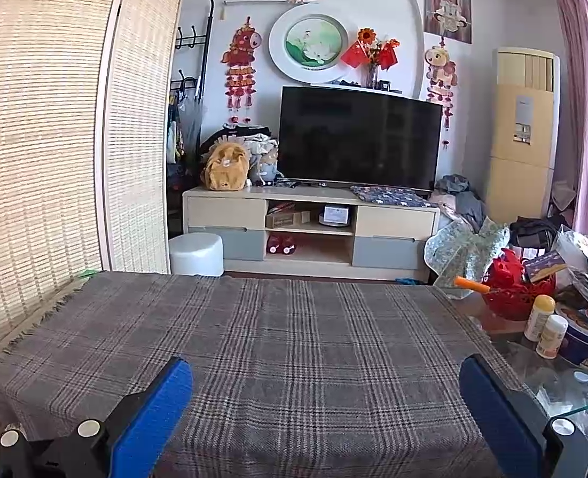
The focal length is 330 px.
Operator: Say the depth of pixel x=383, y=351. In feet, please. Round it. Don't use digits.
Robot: Two feet
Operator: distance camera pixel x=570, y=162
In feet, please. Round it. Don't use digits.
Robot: Five feet
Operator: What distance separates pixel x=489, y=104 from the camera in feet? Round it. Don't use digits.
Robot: Seven feet
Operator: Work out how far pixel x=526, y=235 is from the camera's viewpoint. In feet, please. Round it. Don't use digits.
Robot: Five feet
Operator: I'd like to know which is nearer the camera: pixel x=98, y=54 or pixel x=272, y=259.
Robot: Pixel x=98, y=54
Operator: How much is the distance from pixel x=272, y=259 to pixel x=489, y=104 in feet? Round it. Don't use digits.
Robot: Six feet
